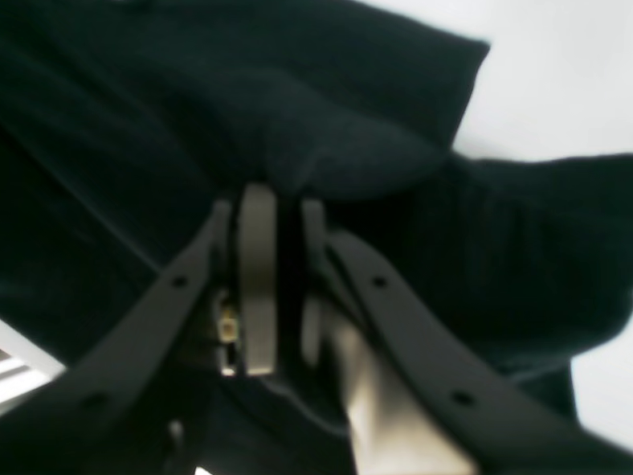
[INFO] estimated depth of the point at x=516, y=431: 54 mm
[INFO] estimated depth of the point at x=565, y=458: 51 mm
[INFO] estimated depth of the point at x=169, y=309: 73 mm
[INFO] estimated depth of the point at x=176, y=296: 77 mm
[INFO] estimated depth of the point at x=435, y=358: 65 mm
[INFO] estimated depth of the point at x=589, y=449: 52 mm
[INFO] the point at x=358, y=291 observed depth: 79 mm
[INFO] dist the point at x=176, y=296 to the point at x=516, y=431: 55 mm
